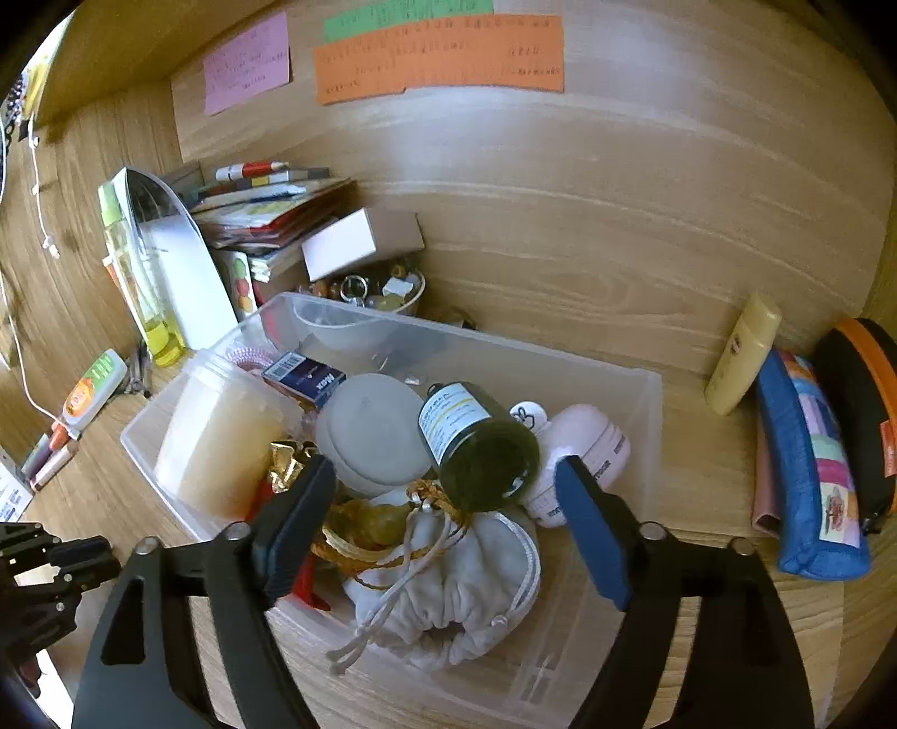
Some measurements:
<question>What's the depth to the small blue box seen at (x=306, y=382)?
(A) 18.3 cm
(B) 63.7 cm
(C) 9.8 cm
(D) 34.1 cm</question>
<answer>A</answer>
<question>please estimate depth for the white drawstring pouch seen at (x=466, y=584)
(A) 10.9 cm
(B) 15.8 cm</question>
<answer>A</answer>
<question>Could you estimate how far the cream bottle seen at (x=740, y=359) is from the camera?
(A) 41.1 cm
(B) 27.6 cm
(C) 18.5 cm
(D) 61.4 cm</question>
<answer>C</answer>
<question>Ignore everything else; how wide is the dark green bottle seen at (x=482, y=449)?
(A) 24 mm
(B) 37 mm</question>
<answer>B</answer>
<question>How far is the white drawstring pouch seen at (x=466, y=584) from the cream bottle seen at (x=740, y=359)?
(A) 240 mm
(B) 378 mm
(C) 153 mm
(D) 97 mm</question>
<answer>A</answer>
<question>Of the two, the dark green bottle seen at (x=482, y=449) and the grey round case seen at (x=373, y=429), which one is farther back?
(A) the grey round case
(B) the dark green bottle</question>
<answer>A</answer>
